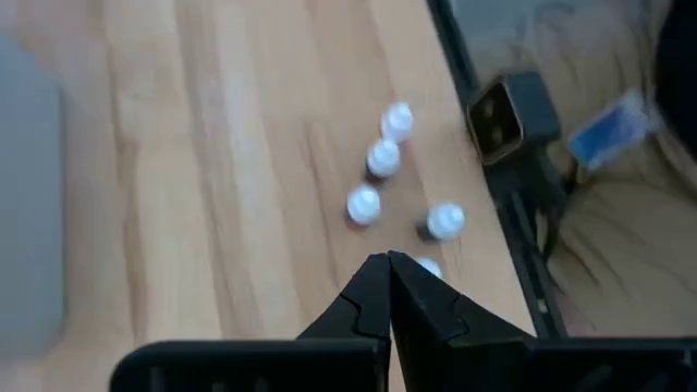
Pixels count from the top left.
### Camera distance of pixel (78, 111)? Use centimetres. Answer in a sentence.
Pixel (78, 111) sits about 22.7 centimeters away.

### distance from camera to pixel (99, 354)? Use centimetres. Tell me briefly.
About 19.4 centimeters from the camera.

### the depth at pixel (486, 296)? Use centimetres. Tell me briefly.
Roughly 22.3 centimeters.

### distance camera pixel (302, 35)
Use centimetres. Answer in a sentence.
I'd estimate 25.7 centimeters.

### does pixel (168, 64) exceed 50 centimeters in distance from the camera
No

### Pixel (498, 239) — depth? Use centimetres. Tell me briefly.
Estimated at 23.3 centimeters.

